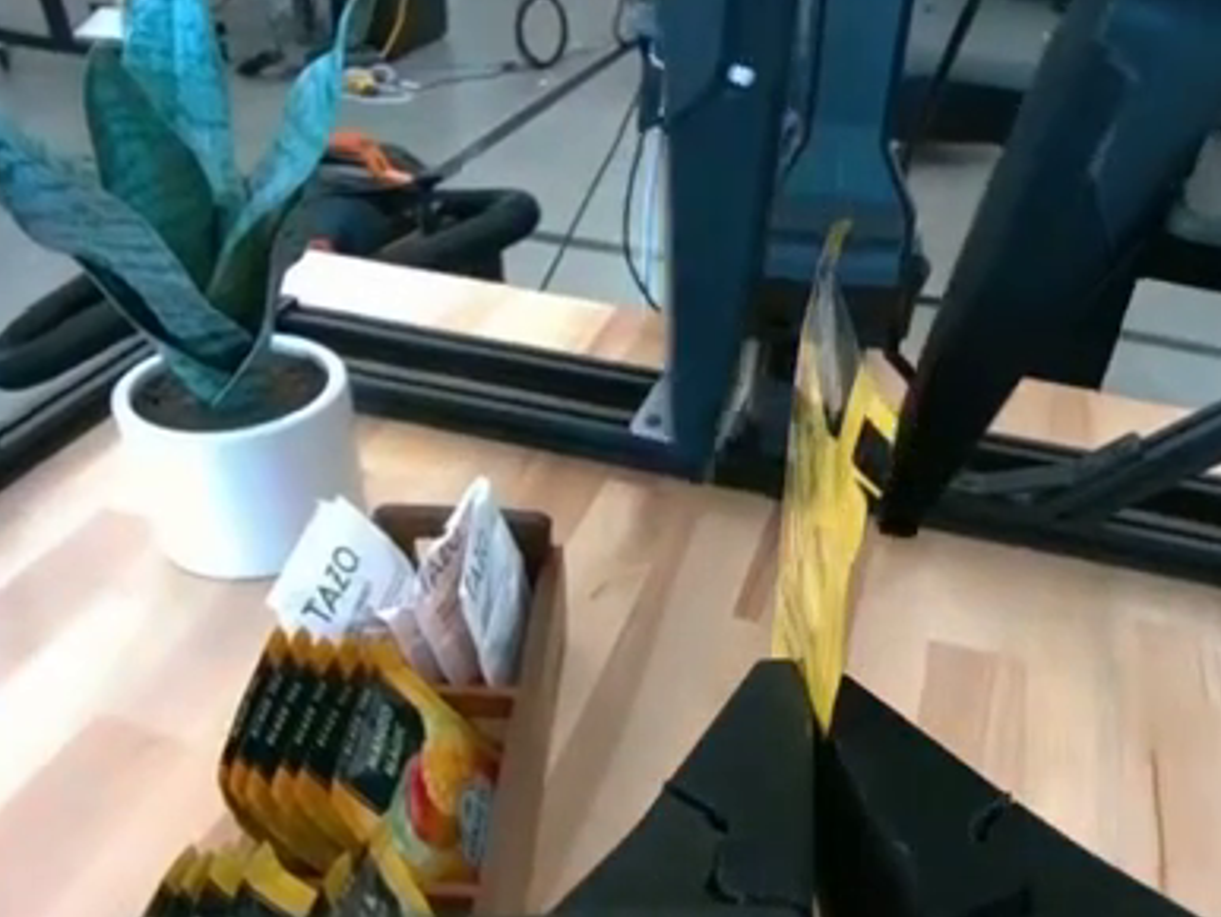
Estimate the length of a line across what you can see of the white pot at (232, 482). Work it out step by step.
Actual size ≈ 9.1 cm
Opposite edges: (134, 481), (352, 441)
Apparent size = √((352 − 134)² + (481 − 441)²) = 222 px
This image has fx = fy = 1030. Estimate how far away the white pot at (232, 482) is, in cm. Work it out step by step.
Depth = focal length × actual size ÷ apparent size = 1030 × 9.1 ÷ 222 = 42.2 cm
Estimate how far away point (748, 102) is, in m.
0.104
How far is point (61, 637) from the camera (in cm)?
42.1
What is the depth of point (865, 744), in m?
0.086
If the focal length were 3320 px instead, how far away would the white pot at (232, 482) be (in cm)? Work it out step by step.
Depth = focal length × actual size ÷ apparent size = 3320 × 9.1 ÷ 222 = 136.1 cm
